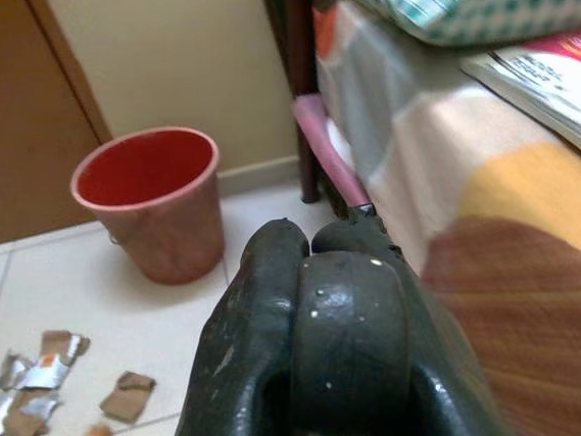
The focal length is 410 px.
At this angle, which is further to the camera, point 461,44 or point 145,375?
point 145,375

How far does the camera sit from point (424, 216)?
0.465m

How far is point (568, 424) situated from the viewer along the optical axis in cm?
31.0

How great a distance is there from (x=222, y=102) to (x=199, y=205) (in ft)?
0.915

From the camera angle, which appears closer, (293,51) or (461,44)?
(461,44)

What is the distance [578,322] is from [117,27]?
895 millimetres

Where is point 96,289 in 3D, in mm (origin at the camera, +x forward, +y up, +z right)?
(975, -165, -449)

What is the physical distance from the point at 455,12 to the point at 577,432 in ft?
1.194

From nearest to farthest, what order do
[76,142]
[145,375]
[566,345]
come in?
1. [566,345]
2. [145,375]
3. [76,142]

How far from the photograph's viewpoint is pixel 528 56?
1.450ft

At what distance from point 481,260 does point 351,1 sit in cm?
43.8

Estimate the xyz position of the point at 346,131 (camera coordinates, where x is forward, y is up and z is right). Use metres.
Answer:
(0.684, 0.142, 0.092)

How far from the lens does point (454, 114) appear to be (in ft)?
1.365

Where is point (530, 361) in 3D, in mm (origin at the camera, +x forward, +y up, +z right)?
(334, -113, 189)

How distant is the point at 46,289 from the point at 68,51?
1.770 feet

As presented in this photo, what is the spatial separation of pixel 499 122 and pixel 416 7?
0.450 ft

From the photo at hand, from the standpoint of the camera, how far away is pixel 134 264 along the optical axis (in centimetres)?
101.7

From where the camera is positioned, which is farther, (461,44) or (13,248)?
(13,248)

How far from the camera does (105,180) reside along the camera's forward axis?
90.9 centimetres

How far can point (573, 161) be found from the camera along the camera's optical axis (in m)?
0.344

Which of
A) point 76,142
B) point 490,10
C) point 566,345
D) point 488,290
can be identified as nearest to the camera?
point 566,345

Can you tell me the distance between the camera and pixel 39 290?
98.6 cm

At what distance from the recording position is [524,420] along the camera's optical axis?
1.154ft
